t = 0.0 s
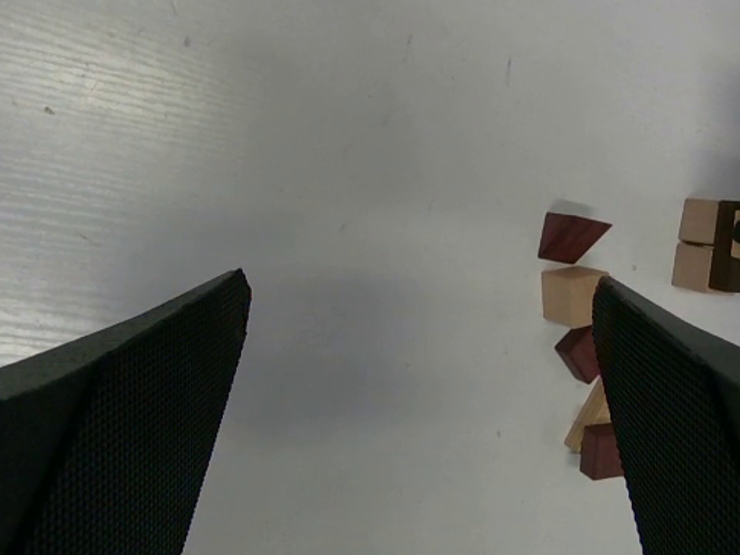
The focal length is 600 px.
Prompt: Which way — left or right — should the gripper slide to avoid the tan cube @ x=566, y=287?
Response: left

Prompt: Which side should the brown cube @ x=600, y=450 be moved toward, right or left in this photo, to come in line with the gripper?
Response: left

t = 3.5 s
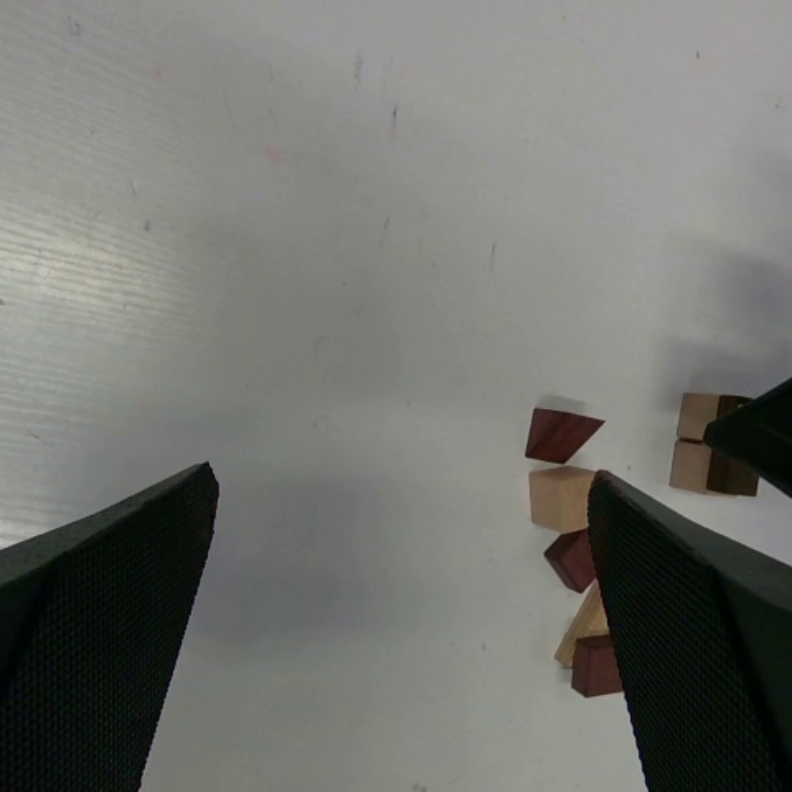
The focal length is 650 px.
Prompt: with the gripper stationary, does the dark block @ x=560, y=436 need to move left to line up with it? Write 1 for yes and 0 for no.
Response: 1

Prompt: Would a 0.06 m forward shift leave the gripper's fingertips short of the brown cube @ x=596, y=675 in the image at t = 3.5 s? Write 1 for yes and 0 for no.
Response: 0

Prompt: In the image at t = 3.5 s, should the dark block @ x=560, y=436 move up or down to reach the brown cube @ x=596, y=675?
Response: down

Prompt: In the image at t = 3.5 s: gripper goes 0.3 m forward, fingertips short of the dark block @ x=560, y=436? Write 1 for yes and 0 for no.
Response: 0

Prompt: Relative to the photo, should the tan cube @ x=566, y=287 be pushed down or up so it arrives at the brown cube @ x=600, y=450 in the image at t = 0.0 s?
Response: down

